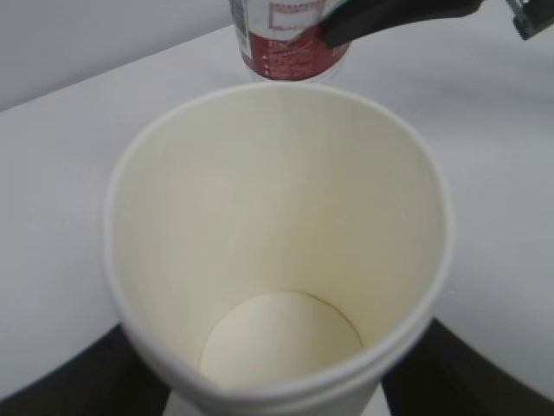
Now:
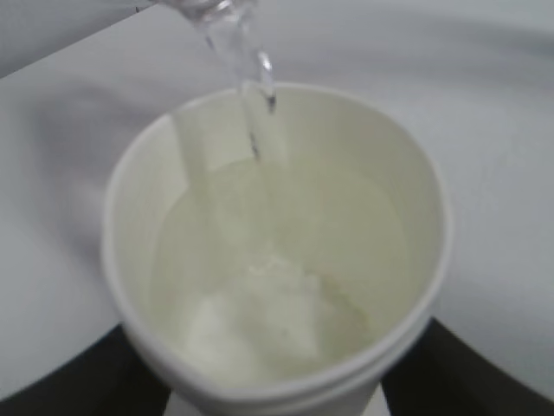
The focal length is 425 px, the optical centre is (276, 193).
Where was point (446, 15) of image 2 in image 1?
[549, 57]
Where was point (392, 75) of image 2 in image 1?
[490, 112]
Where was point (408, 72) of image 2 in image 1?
[507, 111]
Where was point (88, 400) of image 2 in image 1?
on the gripper
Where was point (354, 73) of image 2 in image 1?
[450, 105]
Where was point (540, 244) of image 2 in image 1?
out of view
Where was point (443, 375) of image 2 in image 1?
on the gripper
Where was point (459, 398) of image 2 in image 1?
on the gripper
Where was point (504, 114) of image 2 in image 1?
out of view
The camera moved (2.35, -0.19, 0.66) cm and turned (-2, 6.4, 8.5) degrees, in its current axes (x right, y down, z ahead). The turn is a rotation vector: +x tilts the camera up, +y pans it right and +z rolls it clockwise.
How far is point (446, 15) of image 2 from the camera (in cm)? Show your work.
Match in image 1: (549, 57)
Lens distortion: small
With the camera's turn undone = (549, 57) rotated by (2, -6.4, -8.5) degrees = (467, 15)
Disparity in x = 467 - 446 = 21 px
Pixels from centre = 467 - 276 = 191 px
Depth = (focal length * move right - pixels from centre * move ahead) / disparity = (425 * 2.35 - 191 * 0.66) / 21 = (998.75 - 126.06) / 21 = 872.69 / 21 = 41.6 cm
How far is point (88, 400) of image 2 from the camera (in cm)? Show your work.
Match in image 1: it moves with the camera, so can't triangulate
Depth by eye: about 6.8 cm
